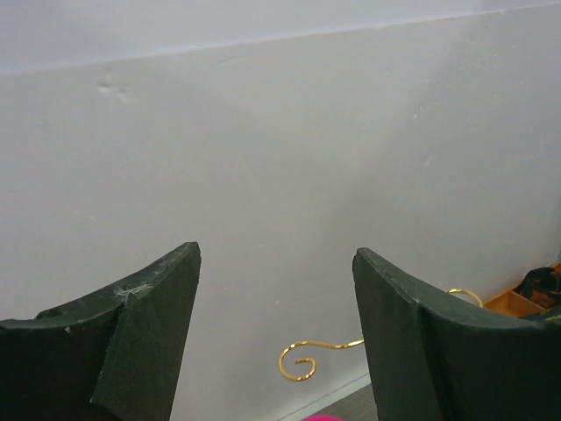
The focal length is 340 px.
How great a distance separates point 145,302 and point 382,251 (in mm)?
513

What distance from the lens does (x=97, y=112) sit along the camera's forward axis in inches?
13.35

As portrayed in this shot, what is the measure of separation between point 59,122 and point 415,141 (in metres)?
0.453

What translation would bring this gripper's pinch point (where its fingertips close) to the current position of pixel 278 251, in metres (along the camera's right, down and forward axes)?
(-0.001, 0.038, 0.330)

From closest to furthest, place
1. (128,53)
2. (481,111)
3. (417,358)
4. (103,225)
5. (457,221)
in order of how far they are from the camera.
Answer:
(417,358) → (128,53) → (103,225) → (481,111) → (457,221)

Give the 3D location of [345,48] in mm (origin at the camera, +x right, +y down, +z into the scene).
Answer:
(80, -201, 420)

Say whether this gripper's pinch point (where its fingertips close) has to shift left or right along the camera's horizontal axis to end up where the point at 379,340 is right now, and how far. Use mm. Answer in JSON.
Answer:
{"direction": "right", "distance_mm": 34}

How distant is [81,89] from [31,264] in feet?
0.629

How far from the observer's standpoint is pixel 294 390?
58.9cm

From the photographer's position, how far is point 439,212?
582mm

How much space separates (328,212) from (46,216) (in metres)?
0.341

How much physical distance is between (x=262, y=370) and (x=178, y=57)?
46.1cm

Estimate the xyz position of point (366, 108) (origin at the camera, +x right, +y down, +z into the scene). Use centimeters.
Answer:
(11.6, -13.9, 45.9)

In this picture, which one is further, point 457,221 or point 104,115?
point 457,221

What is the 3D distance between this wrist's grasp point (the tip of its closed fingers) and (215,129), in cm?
27.5

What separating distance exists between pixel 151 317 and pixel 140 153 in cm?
31.1

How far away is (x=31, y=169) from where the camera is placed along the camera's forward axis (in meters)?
0.332

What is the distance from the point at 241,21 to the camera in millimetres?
364

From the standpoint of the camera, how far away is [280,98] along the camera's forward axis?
409 millimetres

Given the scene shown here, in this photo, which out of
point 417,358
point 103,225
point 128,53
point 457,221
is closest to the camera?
point 417,358

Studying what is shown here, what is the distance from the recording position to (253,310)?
497mm

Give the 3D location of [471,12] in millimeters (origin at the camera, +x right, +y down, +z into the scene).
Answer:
(265, -277, 471)

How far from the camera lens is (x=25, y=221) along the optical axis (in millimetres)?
345

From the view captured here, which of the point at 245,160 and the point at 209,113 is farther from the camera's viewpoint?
the point at 245,160

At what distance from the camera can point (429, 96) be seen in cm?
49.2

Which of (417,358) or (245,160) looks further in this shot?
(245,160)

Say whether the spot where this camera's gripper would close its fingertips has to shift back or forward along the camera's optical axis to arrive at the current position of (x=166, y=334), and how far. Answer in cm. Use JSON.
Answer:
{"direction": "back", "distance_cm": 4.4}
